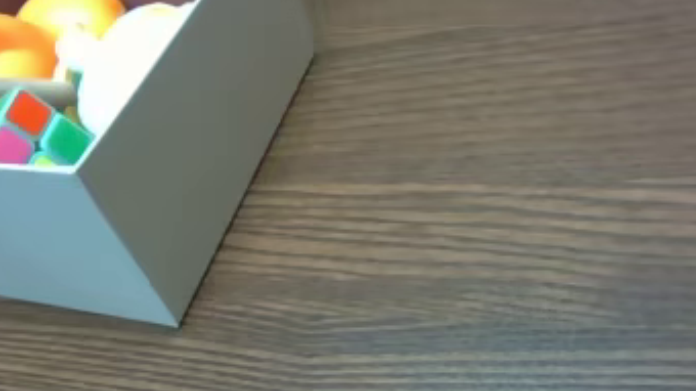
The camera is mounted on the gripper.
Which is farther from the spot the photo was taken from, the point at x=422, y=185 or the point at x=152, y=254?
the point at x=422, y=185

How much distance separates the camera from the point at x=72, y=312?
28.9 centimetres

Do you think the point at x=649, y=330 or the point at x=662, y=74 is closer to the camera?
the point at x=649, y=330

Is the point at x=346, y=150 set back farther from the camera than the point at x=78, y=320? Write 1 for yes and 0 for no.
1

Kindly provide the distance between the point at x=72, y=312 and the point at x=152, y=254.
7.0 centimetres

